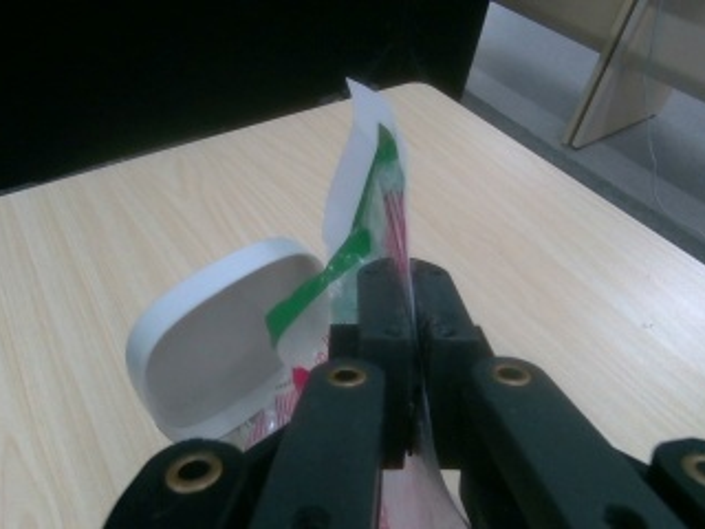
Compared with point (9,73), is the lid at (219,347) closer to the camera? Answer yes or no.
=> yes
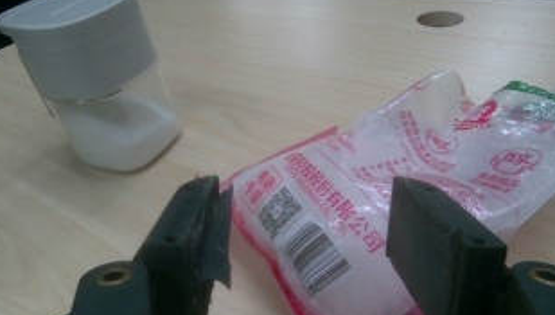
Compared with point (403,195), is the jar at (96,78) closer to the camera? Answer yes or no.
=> no
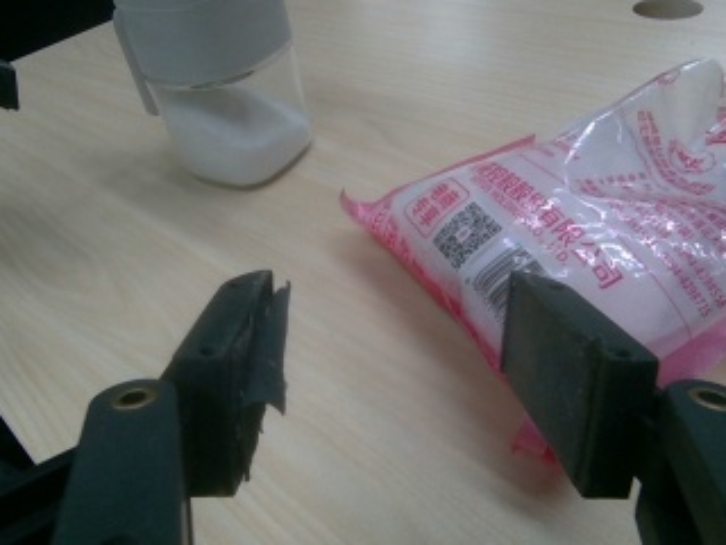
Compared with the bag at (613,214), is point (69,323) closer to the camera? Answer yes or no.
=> no
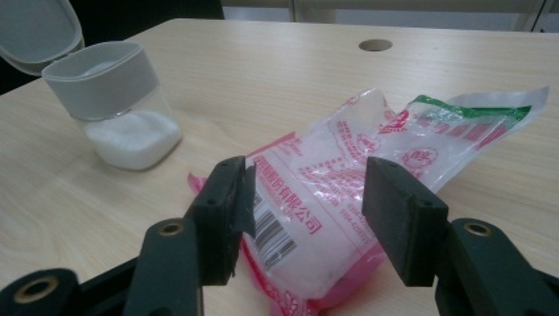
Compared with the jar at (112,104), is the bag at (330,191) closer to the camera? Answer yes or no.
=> yes
